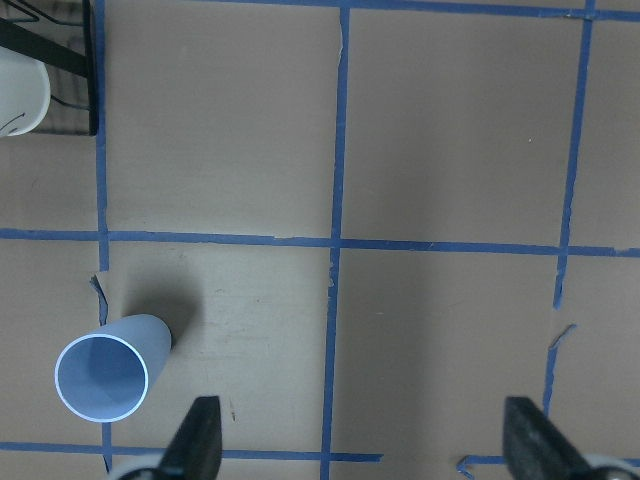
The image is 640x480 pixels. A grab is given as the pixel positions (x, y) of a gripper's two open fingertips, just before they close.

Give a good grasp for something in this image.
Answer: [[80, 330], [150, 399]]

